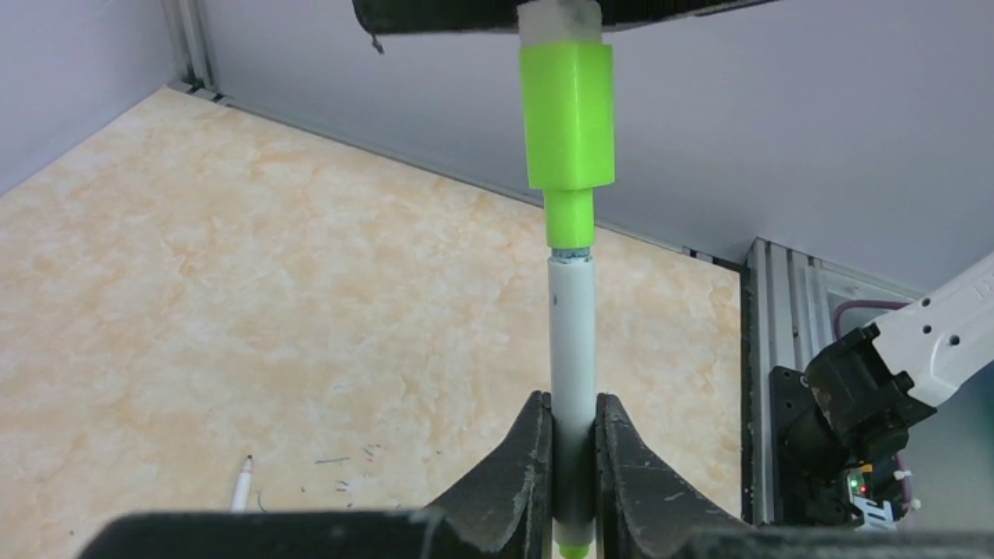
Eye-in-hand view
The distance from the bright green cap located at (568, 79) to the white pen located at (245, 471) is 43 cm.
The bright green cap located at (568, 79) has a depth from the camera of 10 cm.
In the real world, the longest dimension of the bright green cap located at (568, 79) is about 3 cm.
